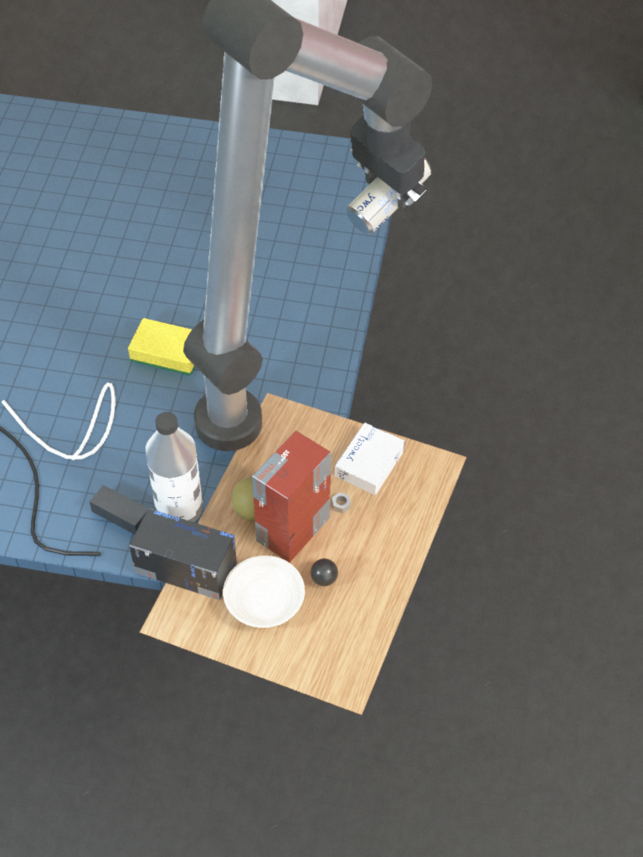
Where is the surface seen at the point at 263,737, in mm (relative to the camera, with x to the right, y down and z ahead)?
(-105, 558, 2390)

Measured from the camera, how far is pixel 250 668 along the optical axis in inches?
71.39

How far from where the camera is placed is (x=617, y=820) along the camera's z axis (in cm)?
230.5

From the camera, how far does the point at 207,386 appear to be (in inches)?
76.69

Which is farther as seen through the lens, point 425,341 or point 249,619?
point 425,341

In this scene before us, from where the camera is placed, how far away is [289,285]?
2.227 meters

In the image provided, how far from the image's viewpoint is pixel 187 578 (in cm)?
185.5

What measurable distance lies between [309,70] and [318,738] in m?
1.285

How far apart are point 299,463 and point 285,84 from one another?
1.806 metres

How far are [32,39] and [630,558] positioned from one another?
2.115 metres

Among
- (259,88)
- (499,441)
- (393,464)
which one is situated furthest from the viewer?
(499,441)

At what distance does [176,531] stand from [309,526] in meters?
0.192

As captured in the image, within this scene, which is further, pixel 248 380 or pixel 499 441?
pixel 499 441

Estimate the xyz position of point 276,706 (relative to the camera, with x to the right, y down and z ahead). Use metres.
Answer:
(-0.082, 0.510, 2.425)

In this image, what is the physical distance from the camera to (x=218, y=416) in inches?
78.28

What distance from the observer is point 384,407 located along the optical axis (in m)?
2.829

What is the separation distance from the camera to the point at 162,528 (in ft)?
6.078
